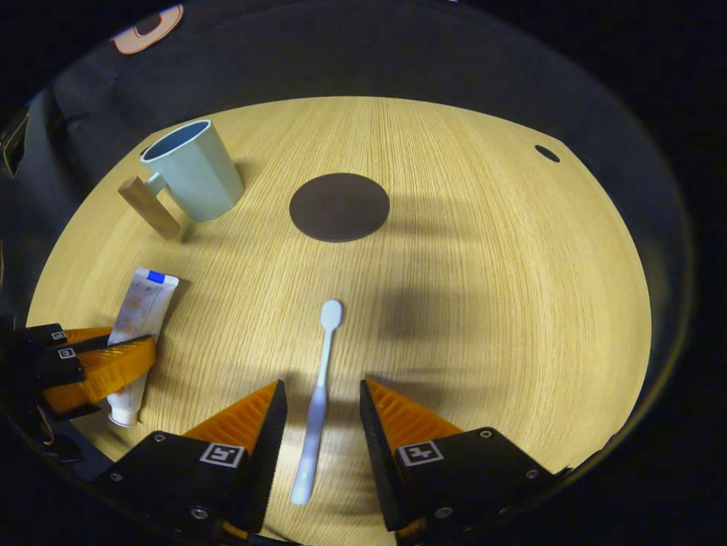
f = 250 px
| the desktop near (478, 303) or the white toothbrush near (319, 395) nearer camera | The white toothbrush |
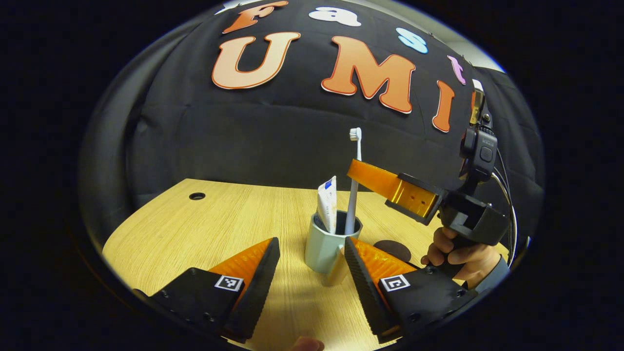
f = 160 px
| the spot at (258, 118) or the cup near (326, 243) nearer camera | The cup near (326, 243) |
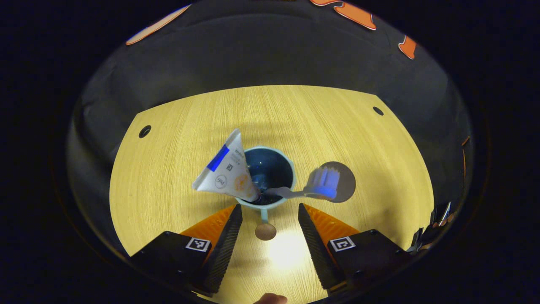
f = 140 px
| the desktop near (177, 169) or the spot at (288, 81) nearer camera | The desktop near (177, 169) |
